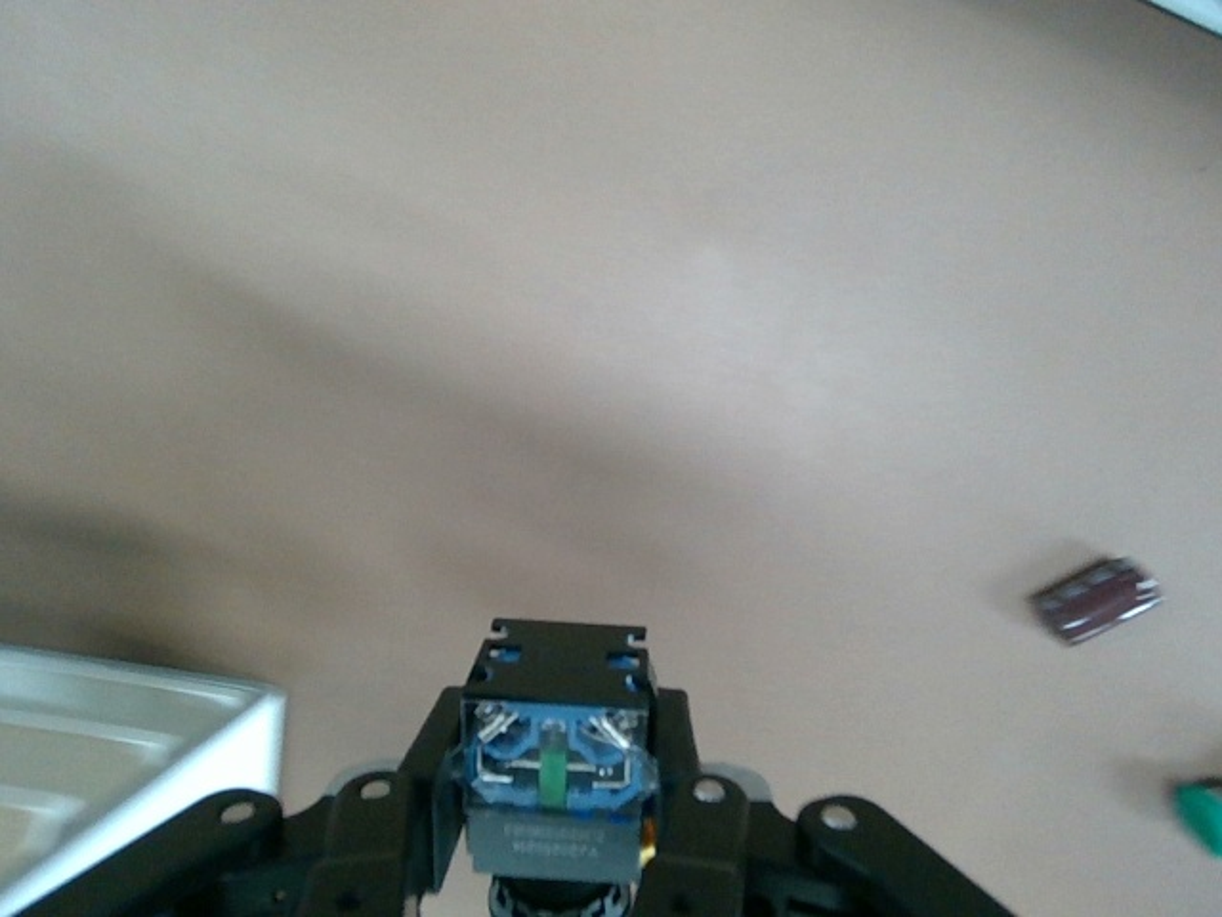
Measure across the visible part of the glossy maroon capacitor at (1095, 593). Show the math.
True size ≈ 3.4 cm
Edge pixels: (1082, 567), (1112, 627)
Size in the image = √((1112 - 1082)² + (627 - 567)²) = 67 px
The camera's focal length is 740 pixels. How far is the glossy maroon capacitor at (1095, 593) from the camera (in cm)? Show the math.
Distance from the camera = focal length · true size / size in the image = 740 · 3.4 / 67 = 37.6 cm
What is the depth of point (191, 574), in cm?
45.5
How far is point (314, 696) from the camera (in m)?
0.459
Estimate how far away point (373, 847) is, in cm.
10.3
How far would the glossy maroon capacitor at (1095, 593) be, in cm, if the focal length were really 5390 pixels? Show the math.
Distance from the camera = focal length · true size / size in the image = 5390 · 3.4 / 67 = 273.5 cm
